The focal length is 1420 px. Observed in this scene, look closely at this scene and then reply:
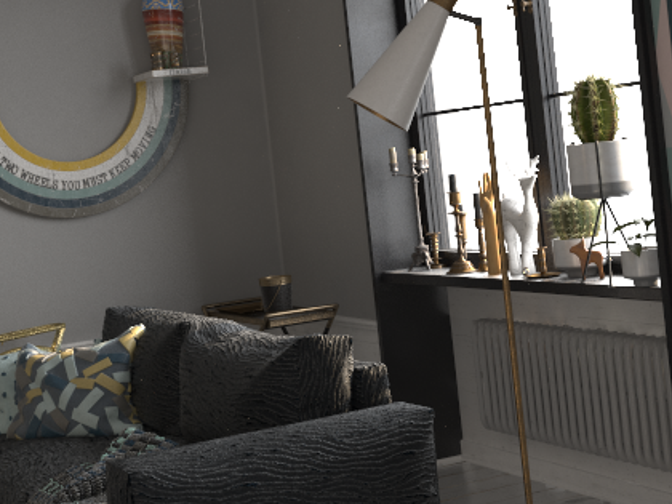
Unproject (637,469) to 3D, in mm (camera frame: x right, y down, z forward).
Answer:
(1000, 719, 4765)

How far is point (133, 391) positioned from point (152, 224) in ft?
4.87

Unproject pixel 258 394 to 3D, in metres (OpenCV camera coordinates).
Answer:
(-0.21, 0.39, 3.93)

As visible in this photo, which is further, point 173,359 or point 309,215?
point 309,215

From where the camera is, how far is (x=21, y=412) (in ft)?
16.2

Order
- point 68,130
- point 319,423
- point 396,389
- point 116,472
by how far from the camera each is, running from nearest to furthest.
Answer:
point 116,472, point 319,423, point 396,389, point 68,130

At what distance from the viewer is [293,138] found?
20.4ft

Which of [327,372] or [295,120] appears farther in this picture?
[295,120]

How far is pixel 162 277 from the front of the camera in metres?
6.25

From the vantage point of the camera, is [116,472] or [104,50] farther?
[104,50]

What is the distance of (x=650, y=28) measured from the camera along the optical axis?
3.95 meters

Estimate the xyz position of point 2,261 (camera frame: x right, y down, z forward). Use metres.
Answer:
(-1.40, 0.04, 5.93)

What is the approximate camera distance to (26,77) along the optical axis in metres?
5.96

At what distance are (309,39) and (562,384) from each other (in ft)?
6.30

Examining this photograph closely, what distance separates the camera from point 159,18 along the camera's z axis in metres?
6.03

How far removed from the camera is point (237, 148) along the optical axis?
6.39m

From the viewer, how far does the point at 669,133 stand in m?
3.95

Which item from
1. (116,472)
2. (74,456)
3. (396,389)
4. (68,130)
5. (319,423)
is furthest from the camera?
(68,130)

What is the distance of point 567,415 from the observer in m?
4.93

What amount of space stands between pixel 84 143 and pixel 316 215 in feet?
3.44

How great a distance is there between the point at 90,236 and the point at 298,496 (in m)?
2.83

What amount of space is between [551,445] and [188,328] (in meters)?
1.48

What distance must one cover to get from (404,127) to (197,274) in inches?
125
